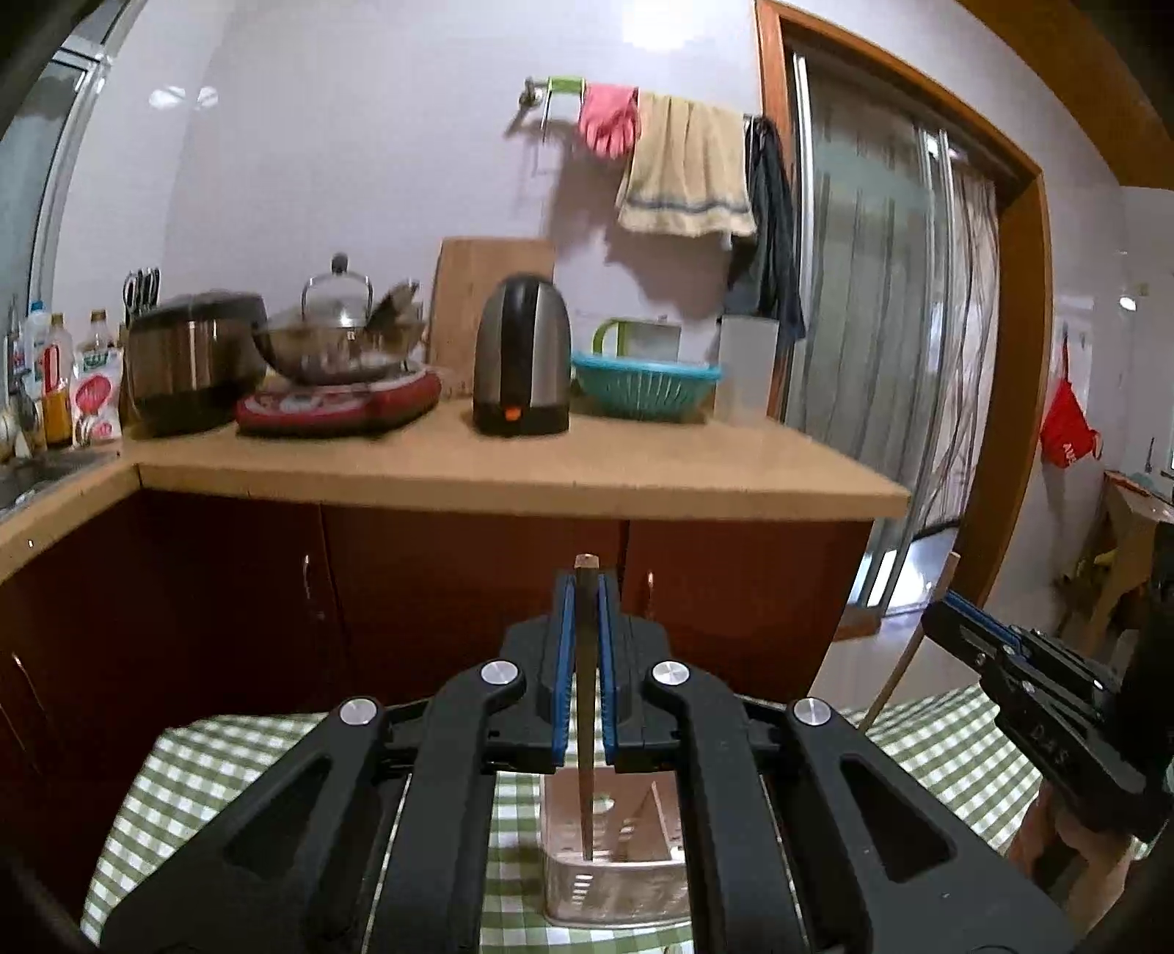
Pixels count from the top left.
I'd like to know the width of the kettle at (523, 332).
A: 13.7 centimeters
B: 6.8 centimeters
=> A
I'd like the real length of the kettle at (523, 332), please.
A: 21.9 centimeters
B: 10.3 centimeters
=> A
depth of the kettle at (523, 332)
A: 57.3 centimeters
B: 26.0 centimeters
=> A
